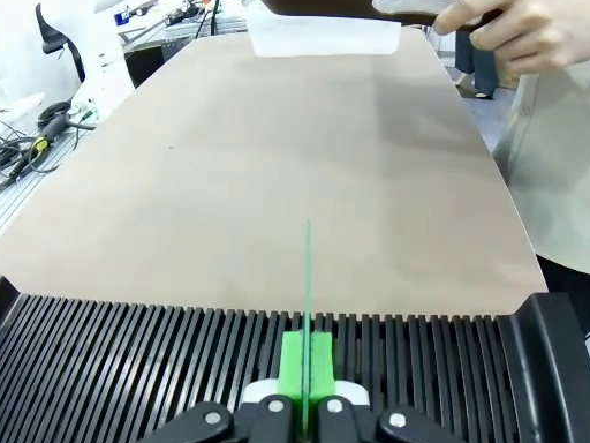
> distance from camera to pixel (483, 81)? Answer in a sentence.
The picture puts pixel (483, 81) at a depth of 2569 millimetres.
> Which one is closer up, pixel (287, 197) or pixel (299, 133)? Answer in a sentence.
Looking at pixel (287, 197) and pixel (299, 133), the camera sits closer to pixel (287, 197).
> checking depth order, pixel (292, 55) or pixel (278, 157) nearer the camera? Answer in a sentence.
Of pixel (292, 55) and pixel (278, 157), the camera is closer to pixel (278, 157).
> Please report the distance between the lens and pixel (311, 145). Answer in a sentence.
From the viewpoint of this photo, pixel (311, 145) is 498 millimetres away.
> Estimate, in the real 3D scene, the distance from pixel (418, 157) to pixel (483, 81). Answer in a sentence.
The distance of pixel (418, 157) from pixel (483, 81) is about 2580 millimetres.
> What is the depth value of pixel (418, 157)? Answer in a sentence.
The camera sees pixel (418, 157) at a depth of 459 millimetres.
